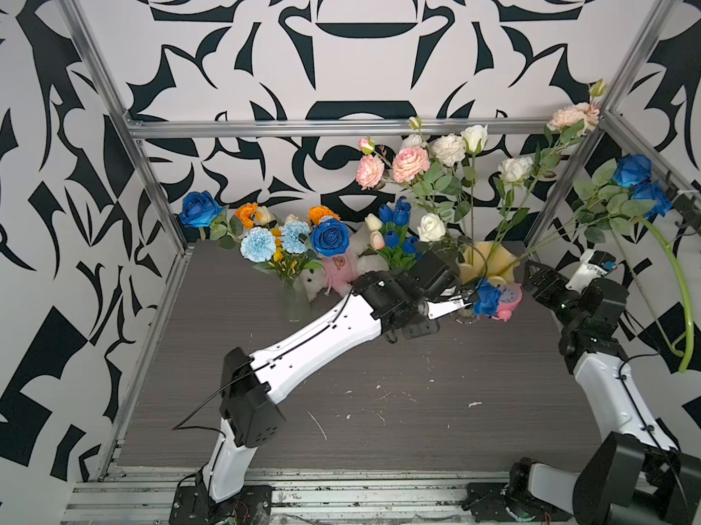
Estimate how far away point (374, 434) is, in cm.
84.9
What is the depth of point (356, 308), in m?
0.516
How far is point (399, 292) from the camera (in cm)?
52.6
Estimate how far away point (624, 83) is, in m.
0.865
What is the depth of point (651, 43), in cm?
79.9
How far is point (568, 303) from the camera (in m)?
0.705
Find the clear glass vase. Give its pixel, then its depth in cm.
(294, 311), 100.4 cm
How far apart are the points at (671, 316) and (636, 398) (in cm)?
40.9
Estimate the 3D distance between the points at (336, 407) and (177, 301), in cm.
56.2
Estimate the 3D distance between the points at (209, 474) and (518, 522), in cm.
60.3
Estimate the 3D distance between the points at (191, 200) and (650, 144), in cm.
96.6
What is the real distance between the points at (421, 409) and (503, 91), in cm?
80.8
